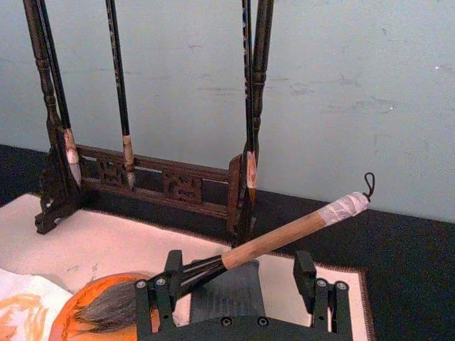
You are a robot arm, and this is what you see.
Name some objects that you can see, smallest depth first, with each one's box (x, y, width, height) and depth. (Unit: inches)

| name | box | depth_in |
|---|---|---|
| orange plate | [49, 273, 99, 68] | 9.1 |
| large wooden calligraphy brush | [75, 173, 300, 159] | 9.2 |
| large wooden calligraphy brush | [106, 0, 29, 190] | 10.5 |
| large wooden calligraphy brush | [242, 0, 15, 204] | 10.8 |
| dark wooden brush stand | [23, 0, 250, 244] | 12.7 |
| large wooden calligraphy brush | [36, 0, 45, 187] | 13.5 |
| beige felt mat | [0, 195, 374, 145] | 13.5 |

